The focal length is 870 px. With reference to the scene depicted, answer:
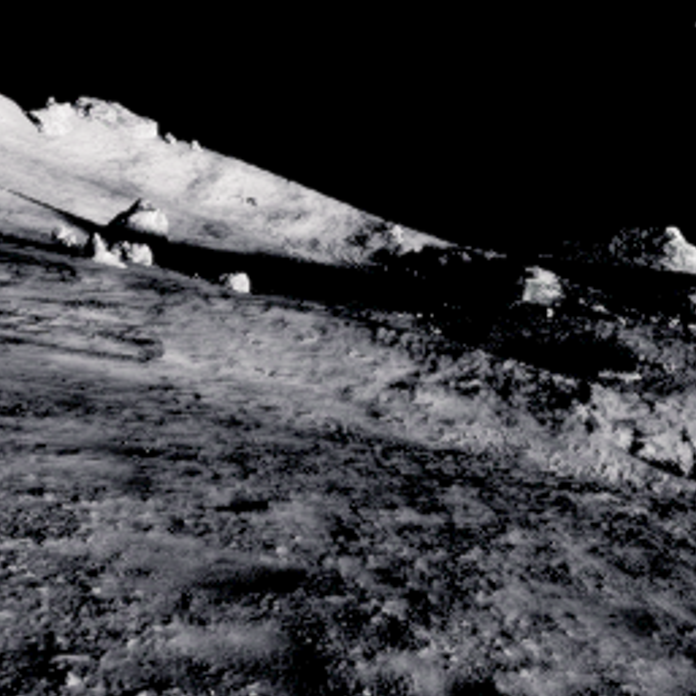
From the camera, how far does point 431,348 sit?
3354 cm

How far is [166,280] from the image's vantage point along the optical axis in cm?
3527

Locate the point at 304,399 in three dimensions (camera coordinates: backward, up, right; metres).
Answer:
(-21.38, -1.16, -0.98)

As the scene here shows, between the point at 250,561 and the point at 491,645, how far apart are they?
2.03 meters

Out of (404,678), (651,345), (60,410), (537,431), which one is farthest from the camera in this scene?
(651,345)

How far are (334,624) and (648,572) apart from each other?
657 cm

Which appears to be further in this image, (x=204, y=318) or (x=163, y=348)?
(x=204, y=318)

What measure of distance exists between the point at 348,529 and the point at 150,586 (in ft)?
11.7

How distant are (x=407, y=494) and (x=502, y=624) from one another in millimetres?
5188

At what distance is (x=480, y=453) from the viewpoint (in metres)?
21.2

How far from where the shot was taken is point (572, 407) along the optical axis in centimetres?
2964

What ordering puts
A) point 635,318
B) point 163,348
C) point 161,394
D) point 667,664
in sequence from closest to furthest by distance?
point 667,664 → point 161,394 → point 163,348 → point 635,318

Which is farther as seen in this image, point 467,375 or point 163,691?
point 467,375

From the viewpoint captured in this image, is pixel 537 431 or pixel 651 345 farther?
pixel 651 345

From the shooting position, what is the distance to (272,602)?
647 cm

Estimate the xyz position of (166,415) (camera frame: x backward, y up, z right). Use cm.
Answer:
(-1390, -99, -278)

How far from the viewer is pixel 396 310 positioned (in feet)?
175

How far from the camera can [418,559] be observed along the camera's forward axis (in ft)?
29.5

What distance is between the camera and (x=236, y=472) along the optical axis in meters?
10.9

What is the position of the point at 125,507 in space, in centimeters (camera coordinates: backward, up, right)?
(-797, -137, -193)

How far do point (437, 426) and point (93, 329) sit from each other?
29.8 ft

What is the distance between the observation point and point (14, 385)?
42.1ft

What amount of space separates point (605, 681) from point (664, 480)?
19761 millimetres
